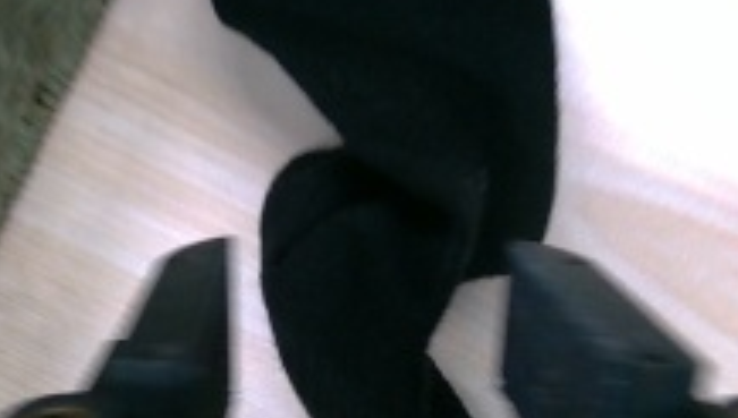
The black sock at (403, 154) is less than 9 centimetres from camera, true? Return a boolean.
false
does point (15, 86) exceed 30 centimetres in distance from the camera
Return a boolean.
false
Determine the distance from the black sock at (403, 154) to point (443, 168). [centimetres] Reply in plain English.
~1.0 centimetres
What's the depth of point (294, 39) in this frame in centimetres? Reply in plain English.
18.2 centimetres from the camera.
what is distance of point (474, 212) to the camera
[centimetres] Reply in plain English.
It's roughly 17.0 centimetres from the lens.
Depth estimate for point (52, 39), please. [centimetres] Reply in plain English.
16.8 centimetres or so.
